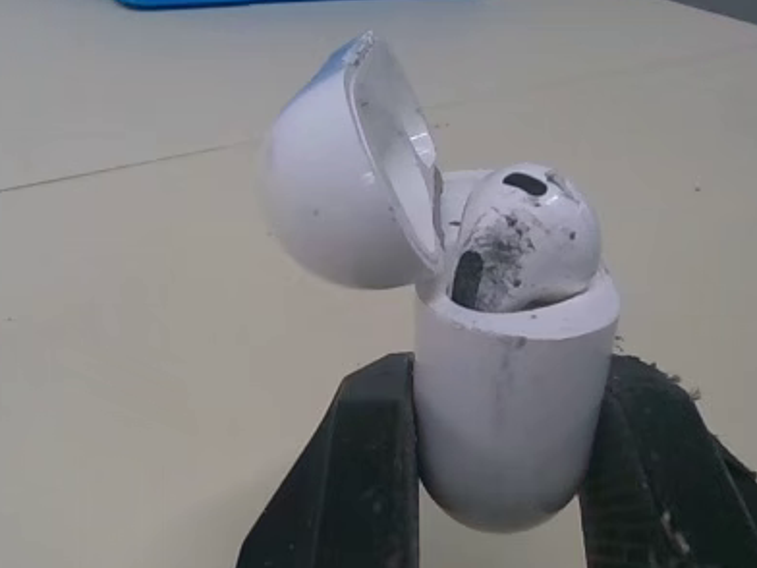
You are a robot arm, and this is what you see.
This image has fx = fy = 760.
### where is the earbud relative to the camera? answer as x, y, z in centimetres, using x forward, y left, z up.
(7.0, -0.9, 0.7)

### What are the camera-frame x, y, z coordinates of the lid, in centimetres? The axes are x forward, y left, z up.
(6.6, 0.8, 1.2)

